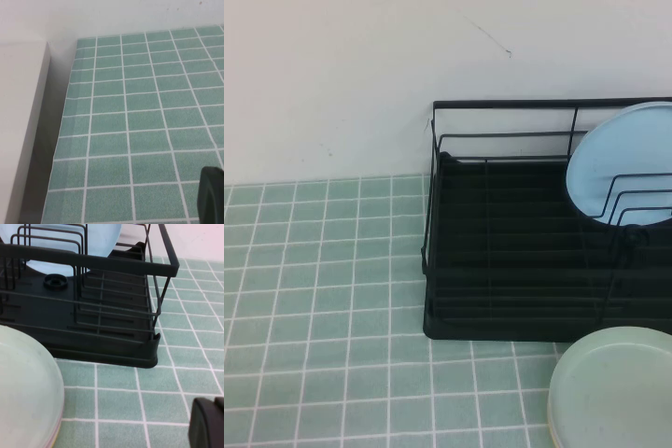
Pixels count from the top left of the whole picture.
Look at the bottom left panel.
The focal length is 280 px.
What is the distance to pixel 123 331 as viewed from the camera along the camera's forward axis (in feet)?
1.103

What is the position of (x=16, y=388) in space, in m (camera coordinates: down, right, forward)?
(0.047, -0.086, 0.251)

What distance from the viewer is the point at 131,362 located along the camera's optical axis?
30.6cm

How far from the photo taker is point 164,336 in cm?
35.9

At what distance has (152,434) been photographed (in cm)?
25.1

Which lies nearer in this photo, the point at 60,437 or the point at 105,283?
the point at 60,437

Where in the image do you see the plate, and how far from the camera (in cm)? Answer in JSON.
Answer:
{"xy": [105, 243], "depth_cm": 43.0}

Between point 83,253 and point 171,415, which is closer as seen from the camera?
point 171,415

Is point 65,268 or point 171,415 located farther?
point 65,268

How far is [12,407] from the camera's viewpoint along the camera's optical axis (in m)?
0.237

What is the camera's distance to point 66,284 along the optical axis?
39.2cm

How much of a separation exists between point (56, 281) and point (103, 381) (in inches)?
7.13

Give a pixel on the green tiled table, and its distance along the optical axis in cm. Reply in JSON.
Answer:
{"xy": [128, 406], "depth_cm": 26.8}

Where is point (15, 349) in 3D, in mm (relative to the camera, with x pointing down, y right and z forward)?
(14, -96, 277)

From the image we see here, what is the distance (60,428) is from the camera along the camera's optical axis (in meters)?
0.238

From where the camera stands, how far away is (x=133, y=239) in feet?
1.683

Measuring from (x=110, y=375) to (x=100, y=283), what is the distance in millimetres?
173

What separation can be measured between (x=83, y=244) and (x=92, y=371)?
225 mm

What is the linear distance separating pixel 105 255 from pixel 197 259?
217 mm
